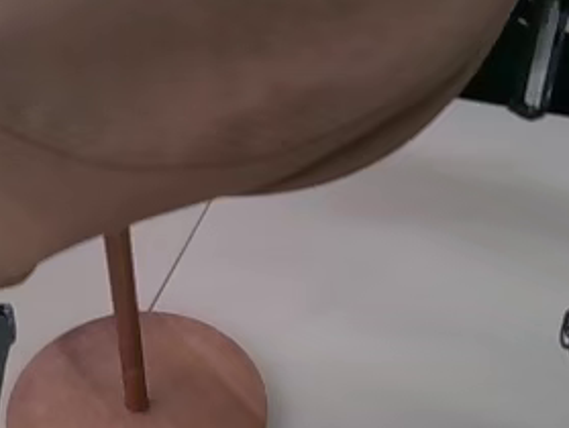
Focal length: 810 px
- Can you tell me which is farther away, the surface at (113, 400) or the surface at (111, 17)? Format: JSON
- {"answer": "surface at (113, 400)"}
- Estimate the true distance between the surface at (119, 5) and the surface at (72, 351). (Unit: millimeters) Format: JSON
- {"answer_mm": 240}
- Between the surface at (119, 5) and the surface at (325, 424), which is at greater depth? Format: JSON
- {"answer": "surface at (325, 424)"}
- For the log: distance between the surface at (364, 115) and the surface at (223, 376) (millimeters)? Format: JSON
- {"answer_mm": 227}
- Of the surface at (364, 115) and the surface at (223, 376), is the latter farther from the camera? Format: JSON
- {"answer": true}
